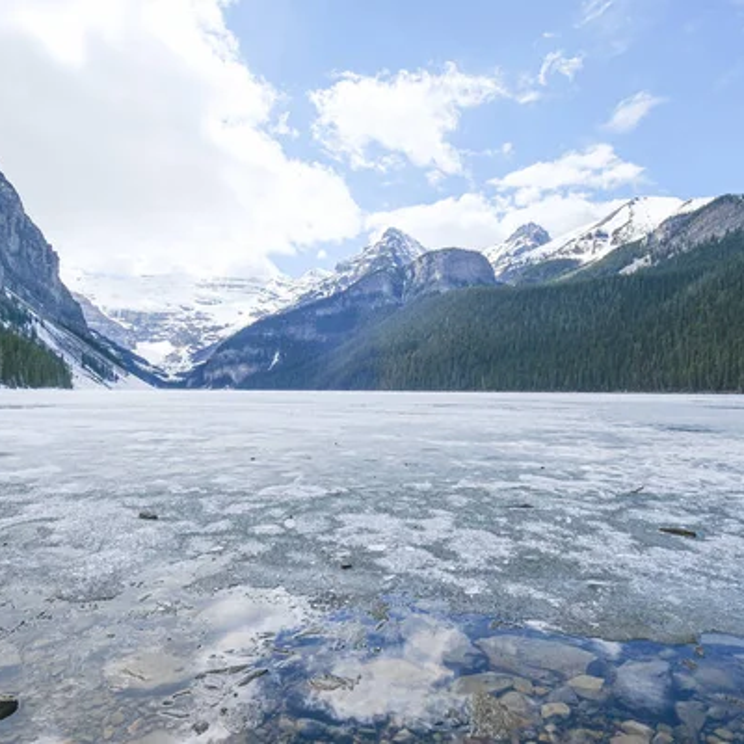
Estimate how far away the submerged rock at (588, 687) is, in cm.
448.4
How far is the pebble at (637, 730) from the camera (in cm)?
387.7
